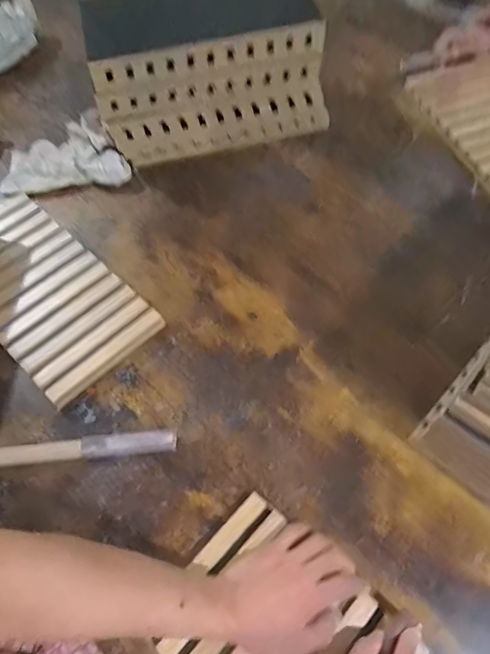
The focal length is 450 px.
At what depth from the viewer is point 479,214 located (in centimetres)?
73.2

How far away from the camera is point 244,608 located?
0.403m

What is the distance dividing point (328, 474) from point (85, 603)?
1.013 feet

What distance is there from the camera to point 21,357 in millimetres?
634

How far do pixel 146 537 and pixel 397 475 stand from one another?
1.018ft

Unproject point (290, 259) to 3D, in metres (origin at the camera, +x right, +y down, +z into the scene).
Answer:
(0.077, -0.108, 0.760)

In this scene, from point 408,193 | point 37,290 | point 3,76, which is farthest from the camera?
point 3,76

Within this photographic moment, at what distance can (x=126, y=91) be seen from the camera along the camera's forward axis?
76.6 cm

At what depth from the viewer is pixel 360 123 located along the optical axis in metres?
0.870

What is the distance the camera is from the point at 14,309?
682 millimetres

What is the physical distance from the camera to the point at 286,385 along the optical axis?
60.9 cm

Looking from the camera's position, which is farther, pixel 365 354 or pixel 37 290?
pixel 37 290

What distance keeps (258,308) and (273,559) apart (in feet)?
1.151

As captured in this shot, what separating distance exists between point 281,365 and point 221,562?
0.268 m

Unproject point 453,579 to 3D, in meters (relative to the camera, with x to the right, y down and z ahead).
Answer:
(0.230, 0.280, 0.459)

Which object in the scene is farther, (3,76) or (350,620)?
(3,76)

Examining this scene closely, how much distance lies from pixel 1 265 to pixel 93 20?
482 millimetres

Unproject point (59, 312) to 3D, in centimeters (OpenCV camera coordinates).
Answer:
(-26.8, -1.8, 67.2)

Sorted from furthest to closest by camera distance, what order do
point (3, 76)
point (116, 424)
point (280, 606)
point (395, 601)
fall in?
point (3, 76)
point (116, 424)
point (395, 601)
point (280, 606)

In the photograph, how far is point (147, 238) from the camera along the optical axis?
76.9 centimetres

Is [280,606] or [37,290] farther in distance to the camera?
[37,290]

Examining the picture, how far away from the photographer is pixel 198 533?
508 mm

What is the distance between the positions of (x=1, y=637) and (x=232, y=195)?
893 millimetres
